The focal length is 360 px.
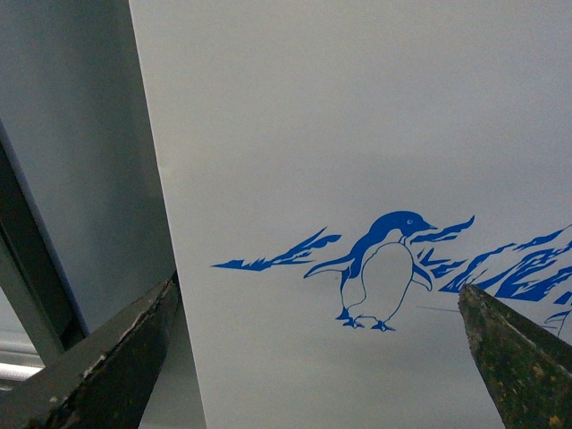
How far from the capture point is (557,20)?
19.0 cm

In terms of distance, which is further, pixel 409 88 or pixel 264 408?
pixel 264 408

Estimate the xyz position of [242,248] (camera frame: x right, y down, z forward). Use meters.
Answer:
(-0.036, 0.025, 0.301)

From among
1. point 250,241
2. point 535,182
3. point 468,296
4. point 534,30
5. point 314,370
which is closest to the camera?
point 468,296

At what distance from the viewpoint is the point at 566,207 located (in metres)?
0.242

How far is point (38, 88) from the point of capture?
14.69 inches

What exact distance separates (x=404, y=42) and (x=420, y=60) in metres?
0.014

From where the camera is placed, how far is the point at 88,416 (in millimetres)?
63

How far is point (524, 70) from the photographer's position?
0.203m

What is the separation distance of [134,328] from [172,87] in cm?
19.5

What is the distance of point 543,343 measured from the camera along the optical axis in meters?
0.074

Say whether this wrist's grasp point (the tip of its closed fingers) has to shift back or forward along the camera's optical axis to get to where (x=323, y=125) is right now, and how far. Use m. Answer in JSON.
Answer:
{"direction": "forward", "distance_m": 0.131}

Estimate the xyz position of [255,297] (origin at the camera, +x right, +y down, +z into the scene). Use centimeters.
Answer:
(-2.8, 7.2, 33.0)

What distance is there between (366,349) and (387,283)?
8.3cm

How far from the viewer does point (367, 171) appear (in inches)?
9.65

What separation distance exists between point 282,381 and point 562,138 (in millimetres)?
330

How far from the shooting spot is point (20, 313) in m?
0.407

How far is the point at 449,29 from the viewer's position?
197mm

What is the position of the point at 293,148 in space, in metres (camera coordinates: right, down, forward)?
(0.005, -0.048, 0.244)

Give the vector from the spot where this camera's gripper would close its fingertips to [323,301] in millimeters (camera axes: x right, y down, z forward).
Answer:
(25, 52, 216)

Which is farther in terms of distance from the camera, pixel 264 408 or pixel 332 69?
pixel 264 408

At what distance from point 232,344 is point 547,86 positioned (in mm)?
337

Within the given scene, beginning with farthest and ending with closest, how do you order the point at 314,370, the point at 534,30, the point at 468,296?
the point at 314,370, the point at 534,30, the point at 468,296

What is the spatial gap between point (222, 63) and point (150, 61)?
47 mm

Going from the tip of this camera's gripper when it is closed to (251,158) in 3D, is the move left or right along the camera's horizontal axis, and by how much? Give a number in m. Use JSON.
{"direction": "left", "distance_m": 0.033}

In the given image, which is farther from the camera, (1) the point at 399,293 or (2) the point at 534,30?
(1) the point at 399,293

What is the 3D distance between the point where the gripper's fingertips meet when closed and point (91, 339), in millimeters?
57
